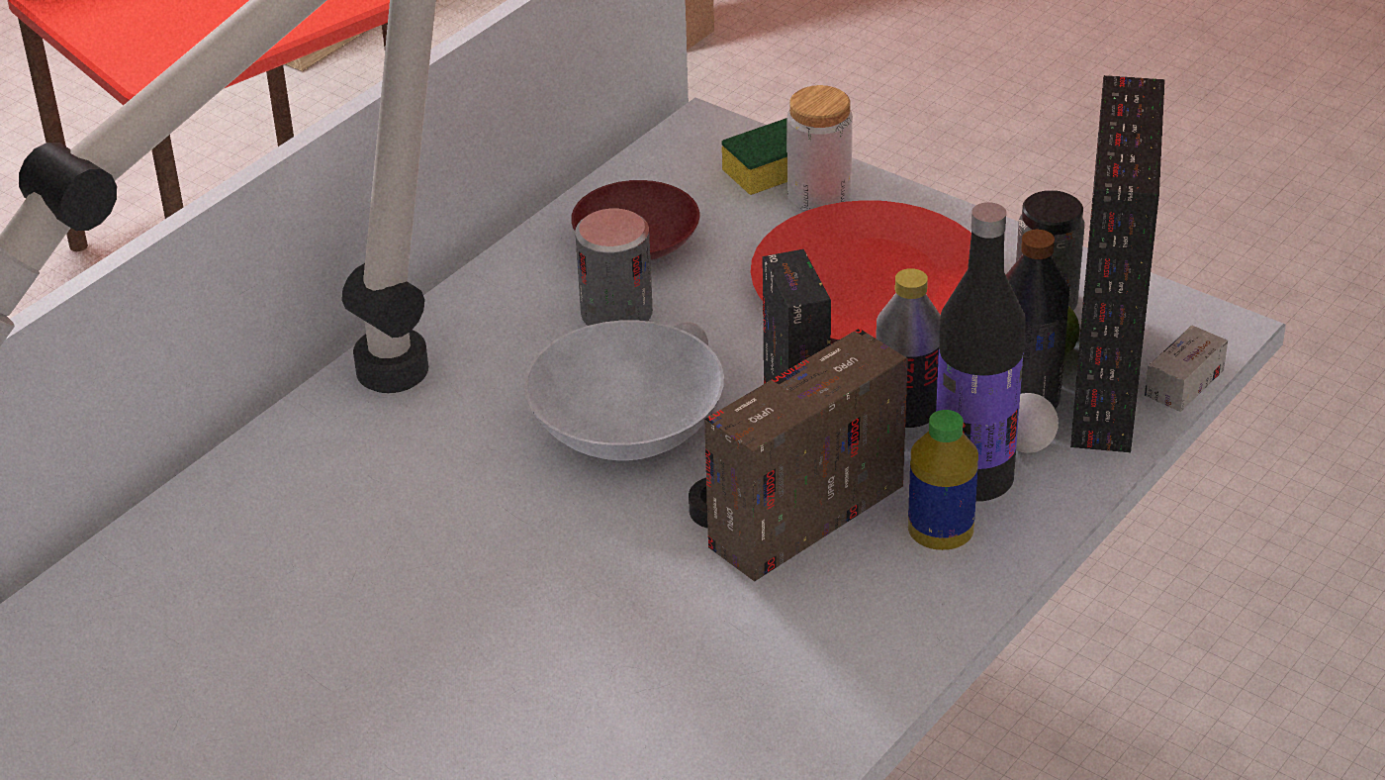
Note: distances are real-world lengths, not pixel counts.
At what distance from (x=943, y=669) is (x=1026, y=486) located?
0.841ft

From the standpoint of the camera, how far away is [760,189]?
271.6 cm

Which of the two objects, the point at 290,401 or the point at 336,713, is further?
the point at 290,401

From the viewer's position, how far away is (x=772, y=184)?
272.1 cm

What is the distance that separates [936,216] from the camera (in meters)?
2.648

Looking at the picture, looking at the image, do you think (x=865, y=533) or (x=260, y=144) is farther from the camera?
(x=260, y=144)

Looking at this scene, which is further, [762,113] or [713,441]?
[762,113]

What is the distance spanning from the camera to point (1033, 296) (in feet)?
7.622

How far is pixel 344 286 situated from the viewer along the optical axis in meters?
2.425

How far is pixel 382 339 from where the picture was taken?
243.5 centimetres

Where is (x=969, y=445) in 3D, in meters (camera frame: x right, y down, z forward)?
(0.247, 0.050, 2.219)

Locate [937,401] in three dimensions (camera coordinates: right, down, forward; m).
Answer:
(0.225, 0.010, 2.283)

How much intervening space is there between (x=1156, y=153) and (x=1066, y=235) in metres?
0.247

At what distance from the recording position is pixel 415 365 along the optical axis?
2453mm

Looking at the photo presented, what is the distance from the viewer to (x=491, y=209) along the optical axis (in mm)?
2664

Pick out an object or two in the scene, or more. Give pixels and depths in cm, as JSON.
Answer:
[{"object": "can", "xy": [613, 266], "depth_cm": 247.0}]

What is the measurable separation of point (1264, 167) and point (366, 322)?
6.434 ft

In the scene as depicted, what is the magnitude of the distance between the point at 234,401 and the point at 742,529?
0.553 m
